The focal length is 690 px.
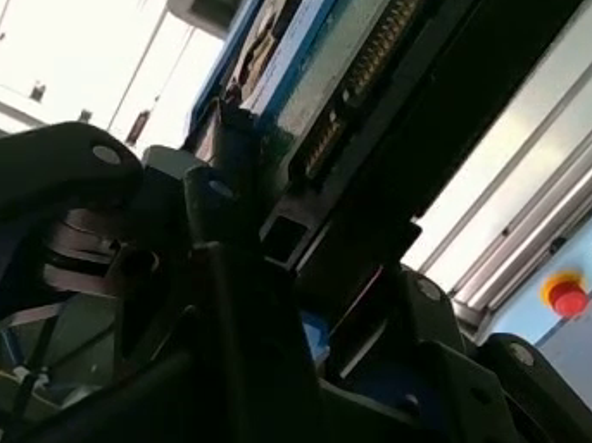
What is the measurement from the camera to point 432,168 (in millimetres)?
116

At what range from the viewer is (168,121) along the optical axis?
20.97 inches

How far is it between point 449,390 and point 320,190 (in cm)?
4.1

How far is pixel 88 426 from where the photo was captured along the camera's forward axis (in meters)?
0.07

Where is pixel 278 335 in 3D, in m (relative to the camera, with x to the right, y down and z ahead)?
(-0.002, 0.014, 0.086)

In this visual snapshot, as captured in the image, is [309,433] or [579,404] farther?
[579,404]

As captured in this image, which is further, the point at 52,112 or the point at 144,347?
the point at 52,112

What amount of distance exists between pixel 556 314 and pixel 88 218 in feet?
1.85

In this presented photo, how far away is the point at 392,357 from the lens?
115 mm

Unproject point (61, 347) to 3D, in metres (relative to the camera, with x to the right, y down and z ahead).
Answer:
(-0.525, 0.282, 1.497)

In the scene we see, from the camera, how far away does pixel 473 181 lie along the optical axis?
578 millimetres

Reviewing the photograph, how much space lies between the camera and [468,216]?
23.46 inches

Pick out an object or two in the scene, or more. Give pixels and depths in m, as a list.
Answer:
- disk (385, 35): 0.113 m

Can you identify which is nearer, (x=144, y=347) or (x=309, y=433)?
(x=309, y=433)

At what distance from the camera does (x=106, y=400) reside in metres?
0.07

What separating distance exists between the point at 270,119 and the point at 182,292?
2.64 inches

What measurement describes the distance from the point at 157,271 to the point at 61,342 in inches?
58.64

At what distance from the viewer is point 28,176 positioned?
0.309 feet
